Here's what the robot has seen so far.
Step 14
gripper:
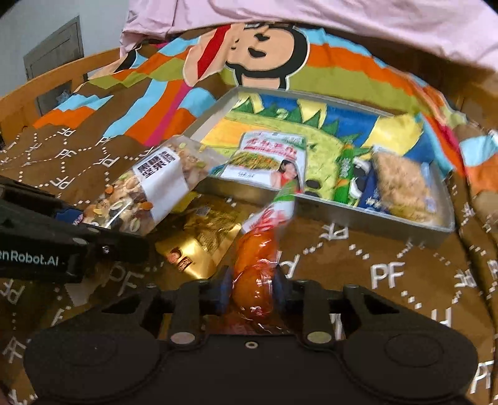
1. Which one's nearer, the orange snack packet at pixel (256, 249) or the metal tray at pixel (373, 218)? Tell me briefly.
the orange snack packet
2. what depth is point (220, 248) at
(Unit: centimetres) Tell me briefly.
Close to 21.4 centimeters.
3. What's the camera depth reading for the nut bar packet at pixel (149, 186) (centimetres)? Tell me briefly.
Around 14.4 centimeters.
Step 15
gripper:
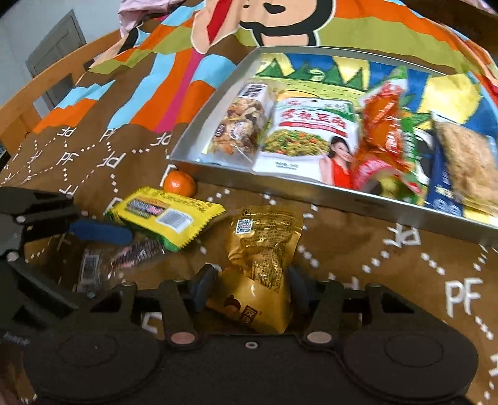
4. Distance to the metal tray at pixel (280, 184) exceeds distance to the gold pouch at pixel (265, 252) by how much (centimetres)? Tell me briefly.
Depth difference is 3.1 centimeters.
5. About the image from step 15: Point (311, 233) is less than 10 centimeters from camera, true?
no
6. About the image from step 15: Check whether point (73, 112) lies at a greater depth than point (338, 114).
yes
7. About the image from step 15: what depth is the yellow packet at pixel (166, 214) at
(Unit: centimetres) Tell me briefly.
Looks like 17.3 centimeters.
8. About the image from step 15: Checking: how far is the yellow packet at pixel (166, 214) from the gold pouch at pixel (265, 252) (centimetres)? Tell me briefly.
I'd say 8.3 centimeters.
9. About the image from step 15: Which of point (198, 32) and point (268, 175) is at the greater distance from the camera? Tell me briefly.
Looks like point (198, 32).
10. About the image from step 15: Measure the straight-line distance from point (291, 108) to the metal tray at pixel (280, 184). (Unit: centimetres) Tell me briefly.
Best guess: 10.9 centimeters.
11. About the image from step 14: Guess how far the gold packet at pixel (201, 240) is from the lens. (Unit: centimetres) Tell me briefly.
Close to 21.6 centimeters.
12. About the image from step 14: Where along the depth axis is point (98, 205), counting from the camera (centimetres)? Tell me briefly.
About 13.5 centimeters from the camera.
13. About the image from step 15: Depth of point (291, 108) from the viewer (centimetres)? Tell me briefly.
23.3 centimeters from the camera.
